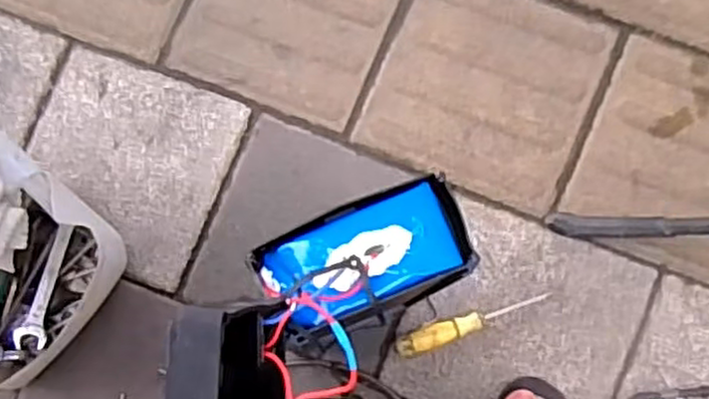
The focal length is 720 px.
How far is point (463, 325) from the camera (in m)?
0.813
